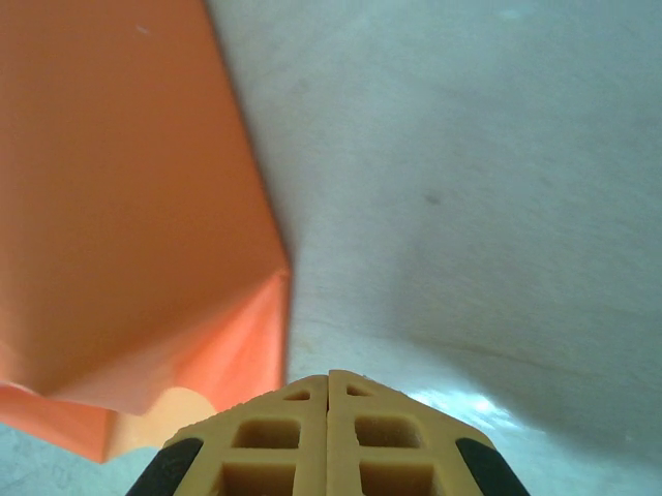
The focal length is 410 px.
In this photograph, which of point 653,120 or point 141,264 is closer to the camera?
point 653,120

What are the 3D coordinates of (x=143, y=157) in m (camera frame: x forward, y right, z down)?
(0.102, -0.047, -0.022)

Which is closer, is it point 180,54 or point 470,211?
point 470,211

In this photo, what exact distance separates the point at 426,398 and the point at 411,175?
5.6 cm

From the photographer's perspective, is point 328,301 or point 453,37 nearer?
point 453,37

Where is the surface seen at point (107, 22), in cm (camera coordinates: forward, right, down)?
(10.4, -5.7, -5.8)

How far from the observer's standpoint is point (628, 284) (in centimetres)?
7.3

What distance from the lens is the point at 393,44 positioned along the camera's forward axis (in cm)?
9.0

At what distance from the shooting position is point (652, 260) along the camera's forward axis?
0.229ft

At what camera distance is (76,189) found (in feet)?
0.307

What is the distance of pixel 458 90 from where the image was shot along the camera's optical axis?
0.083 metres

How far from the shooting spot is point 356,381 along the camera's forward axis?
3.37 inches

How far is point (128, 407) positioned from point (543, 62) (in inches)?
5.49

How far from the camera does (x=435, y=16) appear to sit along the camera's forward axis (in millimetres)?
83

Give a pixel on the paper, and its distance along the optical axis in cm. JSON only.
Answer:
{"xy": [125, 207], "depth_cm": 9.9}

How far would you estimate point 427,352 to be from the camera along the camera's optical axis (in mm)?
100
